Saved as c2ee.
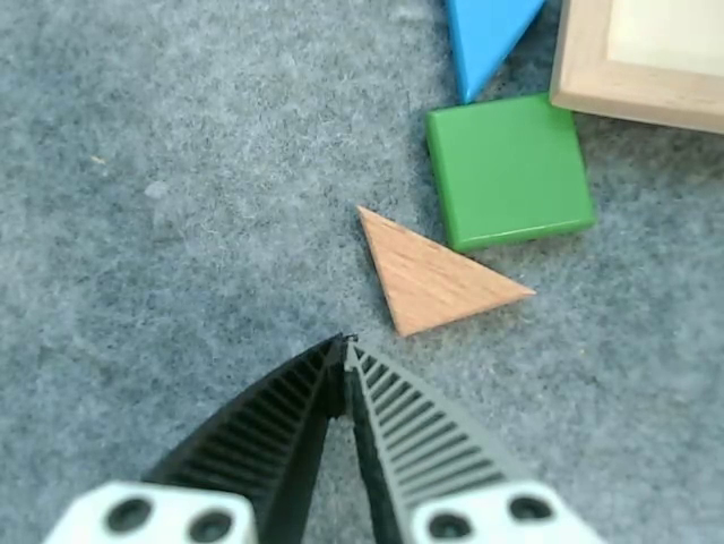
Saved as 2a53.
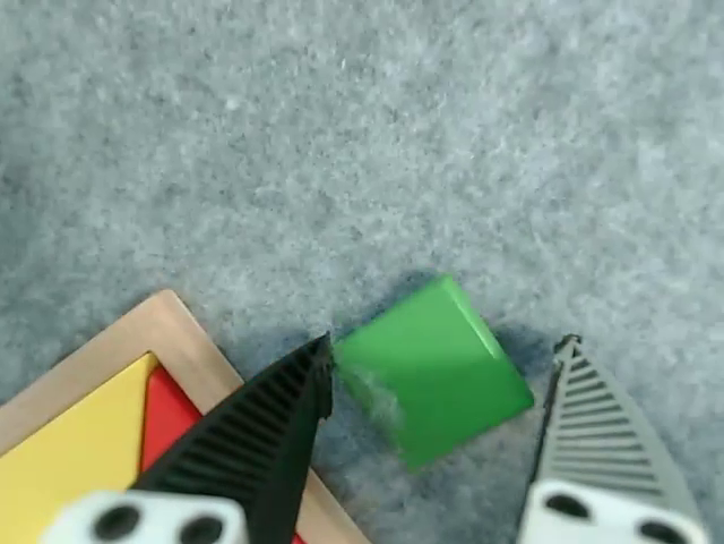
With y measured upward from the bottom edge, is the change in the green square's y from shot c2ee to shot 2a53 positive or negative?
Negative

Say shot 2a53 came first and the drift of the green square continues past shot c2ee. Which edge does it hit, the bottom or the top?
The top

